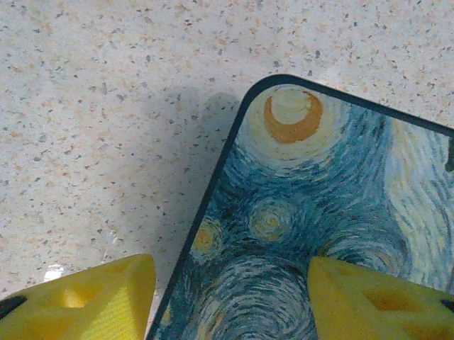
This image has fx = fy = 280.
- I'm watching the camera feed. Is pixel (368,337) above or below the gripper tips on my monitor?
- Below.
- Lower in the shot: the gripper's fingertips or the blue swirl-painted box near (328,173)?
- The gripper's fingertips.
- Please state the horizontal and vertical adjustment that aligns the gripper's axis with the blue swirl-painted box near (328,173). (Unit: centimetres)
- 3.5 cm right, then 2.7 cm up.
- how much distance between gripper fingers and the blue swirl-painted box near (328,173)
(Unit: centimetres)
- 4.8 cm.
